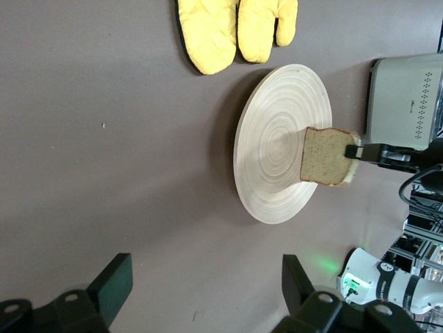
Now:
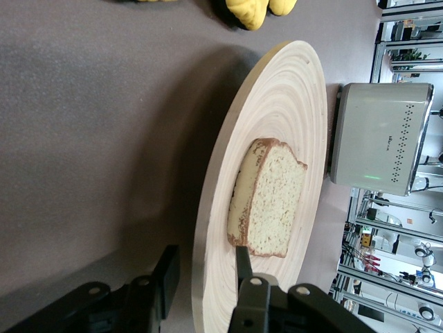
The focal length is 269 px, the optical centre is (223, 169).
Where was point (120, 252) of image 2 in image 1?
[210, 158]
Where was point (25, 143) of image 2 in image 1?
[185, 121]
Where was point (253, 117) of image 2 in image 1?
[265, 104]
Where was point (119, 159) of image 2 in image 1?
[208, 125]
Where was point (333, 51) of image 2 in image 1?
[355, 39]
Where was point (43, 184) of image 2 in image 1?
[189, 133]
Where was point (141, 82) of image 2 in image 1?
[214, 98]
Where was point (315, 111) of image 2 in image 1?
[316, 93]
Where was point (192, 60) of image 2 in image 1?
[234, 84]
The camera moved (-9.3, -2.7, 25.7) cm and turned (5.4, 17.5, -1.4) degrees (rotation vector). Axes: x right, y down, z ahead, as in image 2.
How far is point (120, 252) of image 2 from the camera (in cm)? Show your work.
In image 1: (210, 158)
Lens distortion: small
With the camera's turn undone = (210, 158) rotated by (-5.4, -17.5, 1.4) degrees = (124, 182)
Disparity in y = 182 - 252 = -70 px
Pixels from centre = 182 - 169 = 13 px
Depth = (focal length * move down - pixels from centre * move ahead) / disparity = (269 * (-2.7) - 13 * 25.7) / (-70) = (-726.3 - 334.1) / (-70) = -1060.4 / (-70) = 15.1 cm
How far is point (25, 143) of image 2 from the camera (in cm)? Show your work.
In image 1: (185, 121)
Lens distortion: small
With the camera's turn undone = (185, 121) rotated by (-5.4, -17.5, 1.4) degrees = (97, 142)
Disparity in x = 97 - 25 = 72 px
Pixels from centre = 97 - 223 = -126 px
Depth = (focal length * move right - pixels from centre * move ahead) / disparity = (269 * (-9.3) - (-126) * 25.7) / 72 = (-2501.7 - (-3238.2)) / 72 = 736.5 / 72 = 10.2 cm
